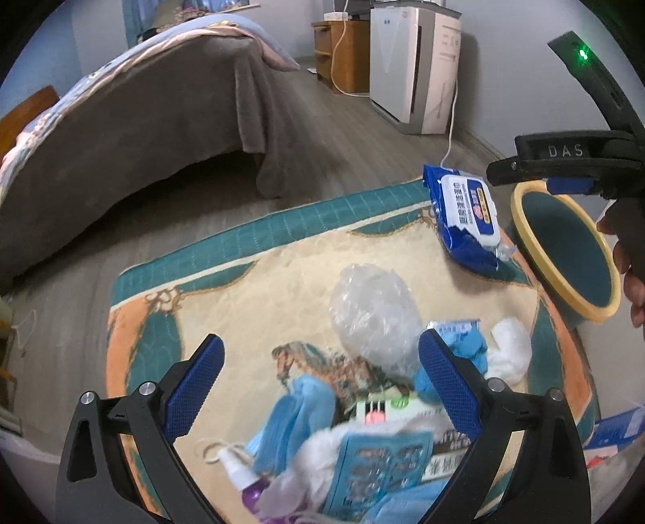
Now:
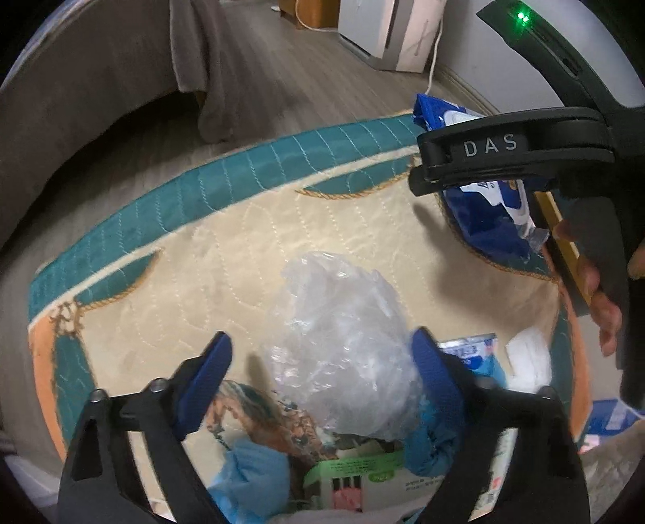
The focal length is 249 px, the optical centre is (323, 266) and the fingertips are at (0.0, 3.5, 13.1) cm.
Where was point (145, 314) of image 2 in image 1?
[240, 300]
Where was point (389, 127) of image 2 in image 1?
[406, 191]
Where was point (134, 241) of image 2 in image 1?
[235, 254]
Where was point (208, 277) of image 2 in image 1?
[290, 279]
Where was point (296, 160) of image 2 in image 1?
[346, 212]
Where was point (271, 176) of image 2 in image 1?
[331, 221]
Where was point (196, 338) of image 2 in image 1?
[278, 315]
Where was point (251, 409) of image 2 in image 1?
[312, 361]
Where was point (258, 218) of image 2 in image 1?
[323, 246]
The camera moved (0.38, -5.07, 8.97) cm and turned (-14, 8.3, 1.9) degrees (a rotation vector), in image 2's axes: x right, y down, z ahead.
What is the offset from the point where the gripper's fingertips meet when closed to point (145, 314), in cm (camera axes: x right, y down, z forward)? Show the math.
Match in image 1: (240, 300)
Lens distortion: too large to triangulate
Depth ≈ 12.9 cm
Right of the camera ≈ -11.5 cm
Down from the camera ≈ 3.1 cm
Offset = (right, down, depth) - fingertips = (-11.5, 3.1, 12.9) - (0.0, 3.5, 13.1) = (-11.5, -0.4, -0.2) cm
Is that point where the fingertips would close? no
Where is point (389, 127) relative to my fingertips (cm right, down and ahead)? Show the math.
Match in image 1: (406, 191)
Lens distortion: large, but it mostly cancels out here
Corrected for the turn = (406, 191) rotated by (14, -8.3, -1.9) degrees = (371, 120)
Disparity in x = 371 - 389 = -18 px
Pixels from centre = 371 - 323 = 48 px
Depth = (focal length · move right - pixels from centre · move ahead) / disparity = (249 · 0.38 - 48 · 8.97) / (-18) = (94.62 - 430.56) / (-18) = -335.94 / (-18) = 18.7 cm
Right of the camera ≈ 5.7 cm
Down from the camera ≈ -12.0 cm
Offset = (right, down, depth) - fingertips = (5.7, -12.0, 18.7) - (0.0, 3.5, 13.1) = (5.7, -15.5, 5.6) cm
Is that point where the fingertips would close? no
